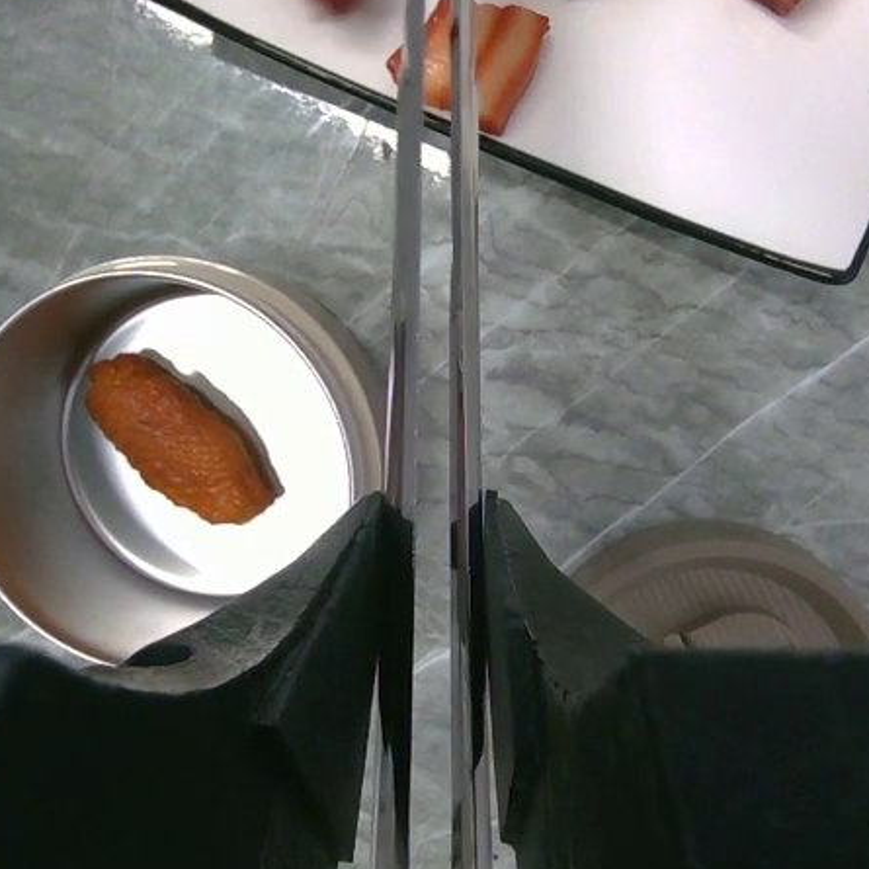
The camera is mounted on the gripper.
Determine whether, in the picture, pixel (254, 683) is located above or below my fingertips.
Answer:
below
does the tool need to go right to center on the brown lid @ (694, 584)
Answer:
yes
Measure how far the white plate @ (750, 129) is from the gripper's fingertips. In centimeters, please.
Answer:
14.9
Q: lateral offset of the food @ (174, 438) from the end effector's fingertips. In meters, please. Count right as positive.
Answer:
-0.081
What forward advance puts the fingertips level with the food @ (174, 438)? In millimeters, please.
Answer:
62
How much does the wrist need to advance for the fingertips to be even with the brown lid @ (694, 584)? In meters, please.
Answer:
0.033
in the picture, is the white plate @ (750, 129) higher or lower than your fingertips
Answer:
higher
